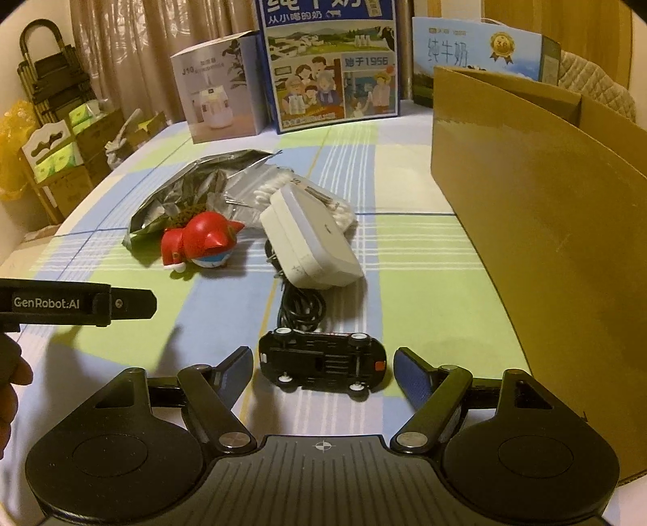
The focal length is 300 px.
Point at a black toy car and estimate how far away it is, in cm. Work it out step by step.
Position in the image: (321, 360)
Edges: (259, 357), (386, 367)
Span in pixels = sqrt((386 - 259)^2 + (367 - 357)^2) = 127 px
True span ≈ 6.6 cm
Depth = focal length * true span / span in pixels = 300 * 6.6 / 127 = 15.6 cm
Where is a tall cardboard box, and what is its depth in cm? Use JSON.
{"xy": [538, 242], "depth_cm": 13.3}
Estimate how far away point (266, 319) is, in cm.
20.2
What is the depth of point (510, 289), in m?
0.171
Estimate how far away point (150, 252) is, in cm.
27.3
